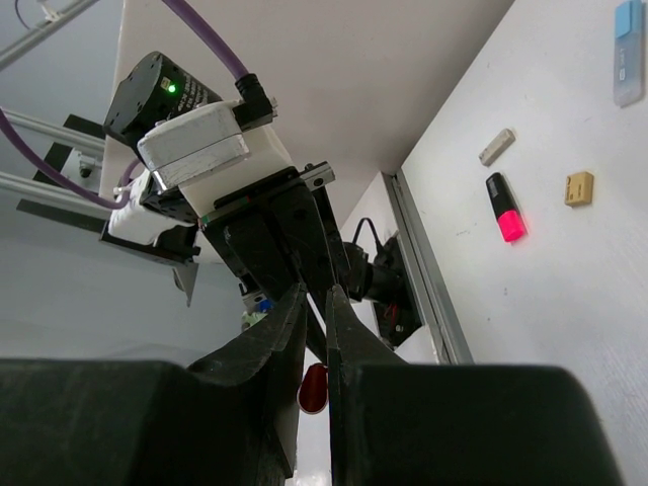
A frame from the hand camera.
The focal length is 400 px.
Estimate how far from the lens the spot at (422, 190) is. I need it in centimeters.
70.7 cm

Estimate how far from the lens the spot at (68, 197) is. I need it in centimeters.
80.9 cm

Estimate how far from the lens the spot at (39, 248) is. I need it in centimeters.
257.0 cm

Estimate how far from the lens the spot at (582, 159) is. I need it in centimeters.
42.6 cm

